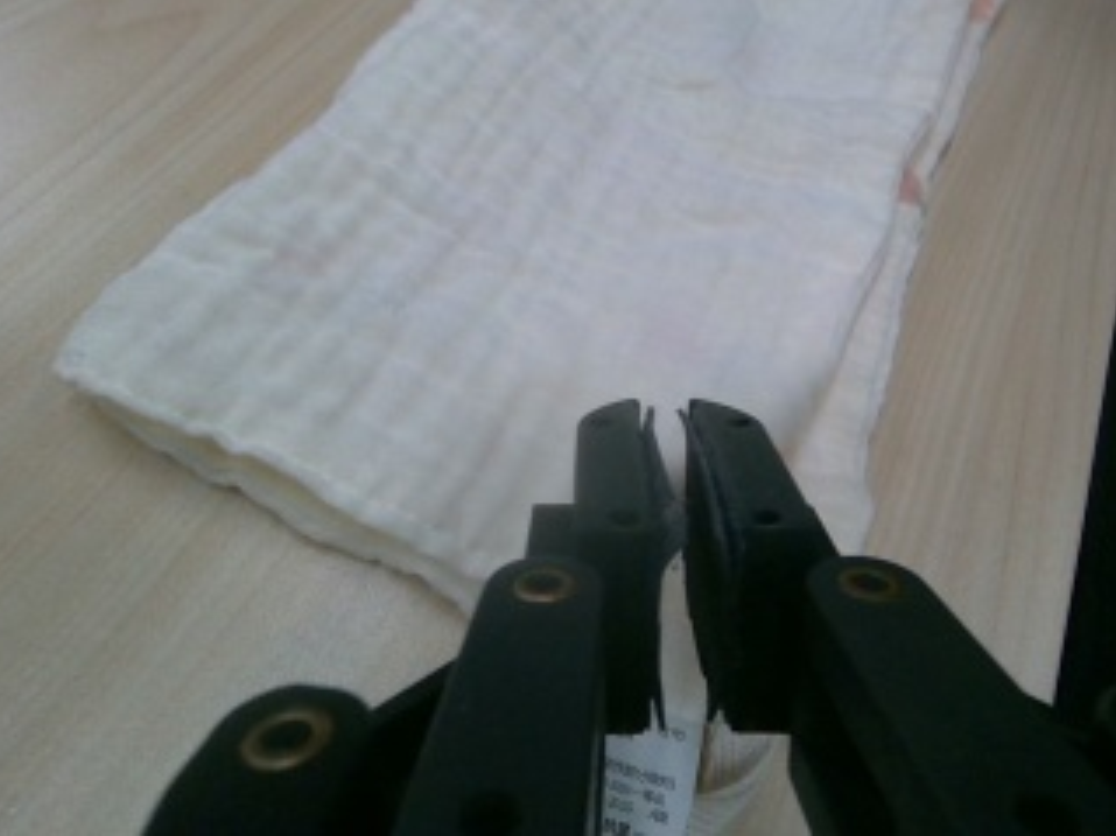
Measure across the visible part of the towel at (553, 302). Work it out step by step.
Physical size ≈ 17.3 cm
Edge pixels: (96, 302), (900, 302)
Apparent size = 900 - 96 = 804 px
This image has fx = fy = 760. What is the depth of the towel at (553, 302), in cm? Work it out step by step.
Distance from the camera = focal length · physical size / apparent size = 760 · 17.3 / 804 = 16.4 cm
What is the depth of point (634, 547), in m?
0.074
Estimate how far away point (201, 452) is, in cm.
13.6
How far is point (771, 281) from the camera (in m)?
0.177
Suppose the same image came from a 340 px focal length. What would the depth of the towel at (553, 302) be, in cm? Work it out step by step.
Distance from the camera = focal length · physical size / apparent size = 340 · 17.3 / 804 = 7.3 cm
